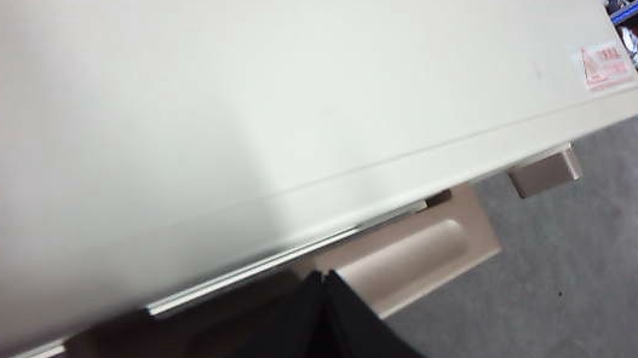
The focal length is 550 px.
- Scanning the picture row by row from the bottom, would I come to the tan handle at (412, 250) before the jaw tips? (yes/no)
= No
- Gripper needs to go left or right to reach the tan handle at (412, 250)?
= right
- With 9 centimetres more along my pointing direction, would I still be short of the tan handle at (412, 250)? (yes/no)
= No
